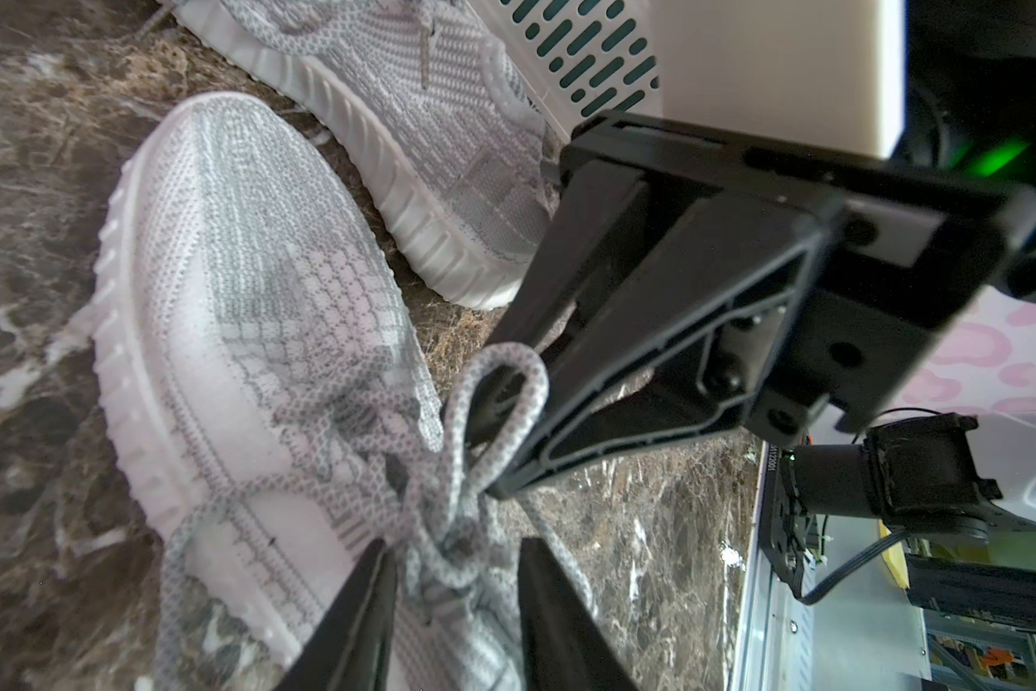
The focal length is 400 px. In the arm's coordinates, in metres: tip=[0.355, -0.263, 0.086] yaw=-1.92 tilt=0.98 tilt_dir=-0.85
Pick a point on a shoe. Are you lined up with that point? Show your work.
Shoe: at (274, 297)
Going straight down, the gripper lands at: (347, 532)
Error right in the picture: about -0.042 m
Error up in the picture: about 0.068 m
Picture right, in the arm's axes = (cos(yaw), sin(yaw)) = (cos(-1.92), sin(-1.92)) = (-0.342, -0.940)
Picture up, in the arm's axes = (-sin(yaw), cos(yaw)) = (0.940, -0.342)
Move = error right * picture right + error up * picture up = -0.042 * (-0.342, -0.940) + 0.068 * (0.940, -0.342) = (0.078, 0.016) m
Goal = tip + move = (0.355, -0.263) + (0.078, 0.016) = (0.433, -0.247) m
Length of the move = sqrt(0.078^2 + 0.016^2) = 0.080 m
Lined up (within 0.02 m)? 0.080 >= 0.02, so no
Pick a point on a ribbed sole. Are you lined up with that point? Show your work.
Ribbed sole: at (461, 272)
Going straight down, the gripper lands at: (347, 532)
Error right in the picture: about 0.031 m
Error up in the picture: about 0.097 m
Picture right, in the arm's axes = (cos(yaw), sin(yaw)) = (cos(-1.92), sin(-1.92)) = (-0.342, -0.940)
Picture up, in the arm's axes = (-sin(yaw), cos(yaw)) = (0.940, -0.342)
Move = error right * picture right + error up * picture up = 0.031 * (-0.342, -0.940) + 0.097 * (0.940, -0.342) = (0.081, -0.062) m
Goal = tip + move = (0.355, -0.263) + (0.081, -0.062) = (0.436, -0.325) m
Length of the move = sqrt(0.081^2 + (-0.062)^2) = 0.102 m
Lined up (within 0.02 m)? 0.102 >= 0.02, so no
